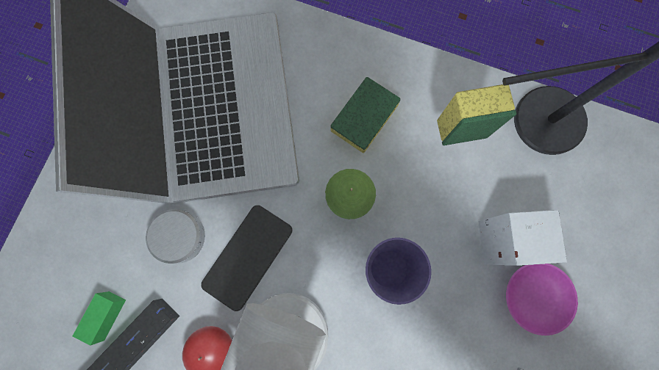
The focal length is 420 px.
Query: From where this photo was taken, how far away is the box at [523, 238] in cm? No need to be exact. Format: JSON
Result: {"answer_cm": 55}
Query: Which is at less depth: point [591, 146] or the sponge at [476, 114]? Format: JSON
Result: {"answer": "sponge at [476, 114]"}
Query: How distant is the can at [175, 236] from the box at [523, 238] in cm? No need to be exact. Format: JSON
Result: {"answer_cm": 51}
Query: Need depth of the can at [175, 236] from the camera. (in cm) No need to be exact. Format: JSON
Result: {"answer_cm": 65}
